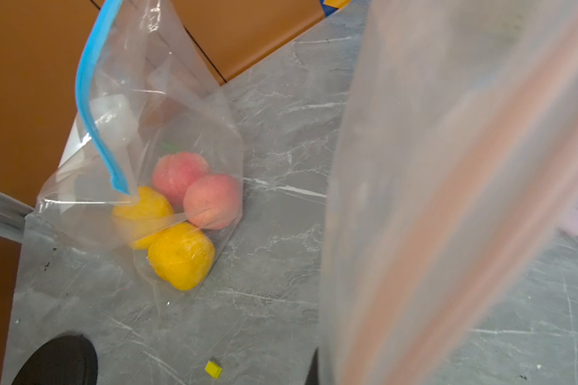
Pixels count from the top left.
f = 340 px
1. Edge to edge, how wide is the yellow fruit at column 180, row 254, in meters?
Around 0.061 m, I'd say.
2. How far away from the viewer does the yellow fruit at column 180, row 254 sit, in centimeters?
Depth: 35.4 cm.
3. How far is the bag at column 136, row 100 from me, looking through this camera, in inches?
Its depth is about 12.6 in.
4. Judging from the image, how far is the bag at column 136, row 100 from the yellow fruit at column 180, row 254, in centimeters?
Around 14.8 cm, point to point.
